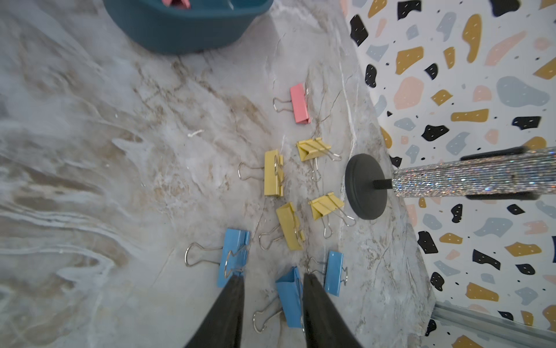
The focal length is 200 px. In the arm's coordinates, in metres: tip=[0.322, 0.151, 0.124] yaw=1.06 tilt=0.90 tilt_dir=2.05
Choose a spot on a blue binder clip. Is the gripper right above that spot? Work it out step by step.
Blue binder clip: pixel (232, 262)
Spot straight below the gripper: (205, 254)
Offset right in the image ≈ 0.026 m
Offset up in the image ≈ -0.008 m
Image right, in the arm's axes = (cos(yaw), sin(yaw)) = (cos(1.06), sin(1.06)) = (0.489, 0.872)
Image up, in the arm's axes = (-sin(yaw), cos(yaw)) = (-0.872, 0.489)
Move = offset right × image right + offset up × image up = 0.026 × (0.489, 0.872) + (-0.008) × (-0.872, 0.489) = (0.020, 0.019) m
New position = tip + move = (0.322, 0.151) + (0.020, 0.019) = (0.342, 0.170) m
Length of the move = √(0.020² + 0.019²) = 0.028 m
Lined up (within 0.02 m)? 0.028 ≥ 0.02, so no
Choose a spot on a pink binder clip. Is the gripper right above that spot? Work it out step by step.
Pink binder clip: pixel (298, 92)
Spot straight below the gripper: (205, 254)
Offset right in the image ≈ 0.108 m
Offset up in the image ≈ 0.200 m
Image right, in the arm's axes = (cos(yaw), sin(yaw)) = (cos(1.06), sin(1.06)) = (0.489, 0.872)
Image up, in the arm's axes = (-sin(yaw), cos(yaw)) = (-0.872, 0.489)
Move = offset right × image right + offset up × image up = 0.108 × (0.489, 0.872) + 0.200 × (-0.872, 0.489) = (-0.122, 0.192) m
New position = tip + move = (0.322, 0.151) + (-0.122, 0.192) = (0.200, 0.343) m
Length of the move = √((-0.122)² + 0.192²) = 0.227 m
Lined up (within 0.02 m)? 0.227 ≥ 0.02, so no
